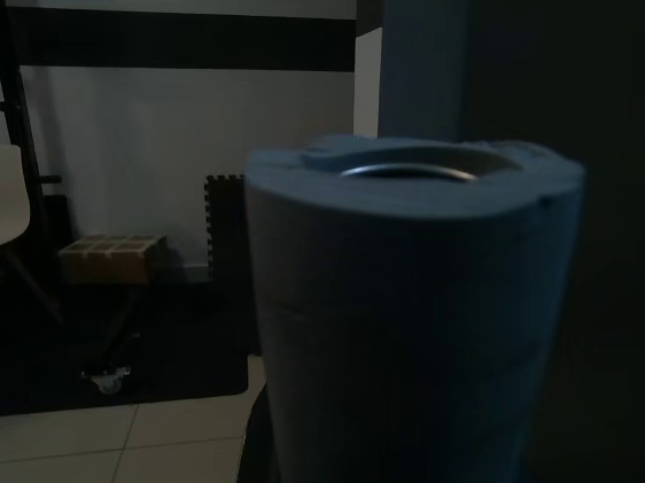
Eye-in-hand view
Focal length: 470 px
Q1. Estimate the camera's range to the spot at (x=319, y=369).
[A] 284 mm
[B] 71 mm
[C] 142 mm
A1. B

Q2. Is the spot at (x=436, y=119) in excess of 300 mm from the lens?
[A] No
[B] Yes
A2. B

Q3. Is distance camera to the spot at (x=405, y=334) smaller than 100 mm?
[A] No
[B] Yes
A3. B

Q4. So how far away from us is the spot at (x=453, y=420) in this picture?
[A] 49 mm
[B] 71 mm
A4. B

